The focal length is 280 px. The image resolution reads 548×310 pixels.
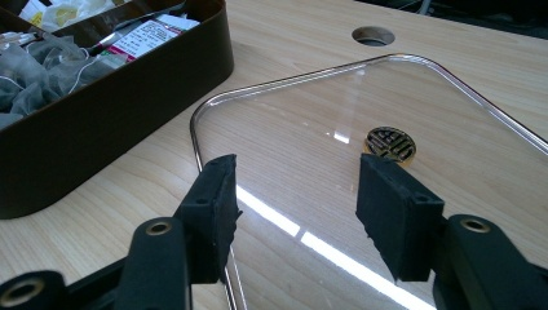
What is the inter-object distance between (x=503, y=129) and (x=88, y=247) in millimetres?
320

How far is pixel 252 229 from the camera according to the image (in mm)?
181

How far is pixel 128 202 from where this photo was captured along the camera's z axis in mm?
197

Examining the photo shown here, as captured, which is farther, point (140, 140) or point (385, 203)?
point (140, 140)

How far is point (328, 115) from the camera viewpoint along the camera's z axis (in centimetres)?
24.7

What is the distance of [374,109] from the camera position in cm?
25.1

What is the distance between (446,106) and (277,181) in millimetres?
171

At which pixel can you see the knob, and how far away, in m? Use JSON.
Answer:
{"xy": [390, 142], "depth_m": 0.185}

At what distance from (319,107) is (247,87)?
0.244 ft

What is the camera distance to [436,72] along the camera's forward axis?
0.283m

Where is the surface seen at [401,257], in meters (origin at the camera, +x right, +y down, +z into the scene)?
(0.033, 0.027, 0.073)

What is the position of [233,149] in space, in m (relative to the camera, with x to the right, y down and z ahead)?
(-0.032, -0.004, 0.226)

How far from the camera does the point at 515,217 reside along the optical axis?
0.587ft

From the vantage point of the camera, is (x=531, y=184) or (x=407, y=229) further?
(x=531, y=184)

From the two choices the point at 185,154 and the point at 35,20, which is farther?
the point at 35,20

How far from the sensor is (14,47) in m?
0.228

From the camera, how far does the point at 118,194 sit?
0.662ft

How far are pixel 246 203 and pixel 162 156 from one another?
0.082m
